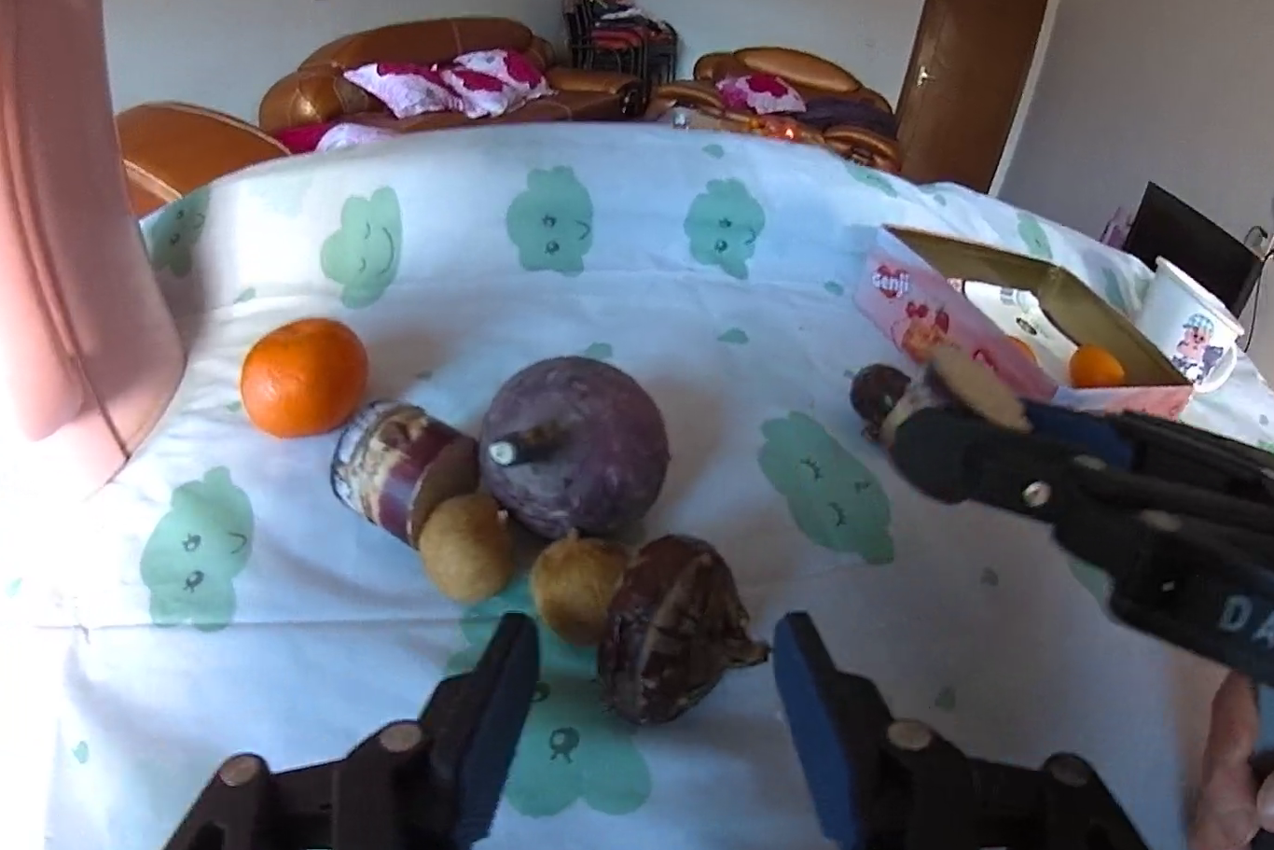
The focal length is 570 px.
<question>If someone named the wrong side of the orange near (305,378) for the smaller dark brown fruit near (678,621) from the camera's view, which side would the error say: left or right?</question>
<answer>left</answer>
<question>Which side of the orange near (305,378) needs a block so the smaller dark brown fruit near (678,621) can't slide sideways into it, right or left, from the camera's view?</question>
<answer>right</answer>
